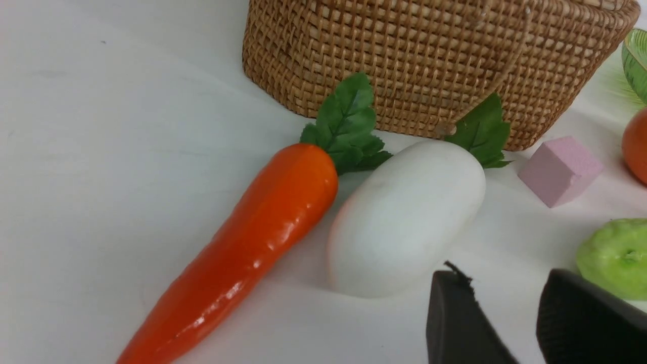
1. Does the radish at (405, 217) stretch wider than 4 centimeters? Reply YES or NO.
YES
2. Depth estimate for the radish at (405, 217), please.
Approximately 21.6 centimeters.
